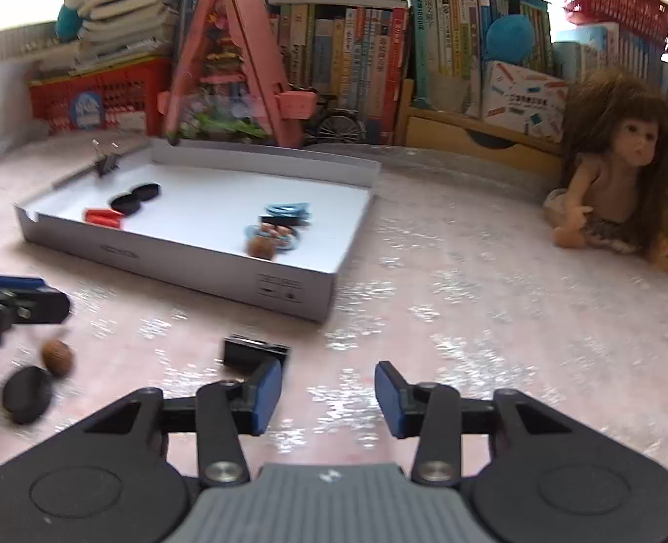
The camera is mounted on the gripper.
The point at x=149, y=314 vs the point at x=409, y=164: is the first one nearer the camera?
Answer:
yes
The point at x=521, y=417 or the point at x=162, y=109, farther from camera?
Answer:
point at x=162, y=109
farther from camera: the point at x=112, y=105 than the point at x=303, y=442?
Answer:
yes
From this vantage point, how far off is the point at x=555, y=231, in centimeters? Leave out the unit.
Answer:
35.0
What's the straight distance from the point at x=521, y=417 over to the point at x=303, y=442, in centimeters? Leave out the unit.
Answer:
10.4
What is the Euclidean distance between the point at x=112, y=105 and the point at x=555, y=231, in centimeters? Leave out the unit.
Answer:
69.7
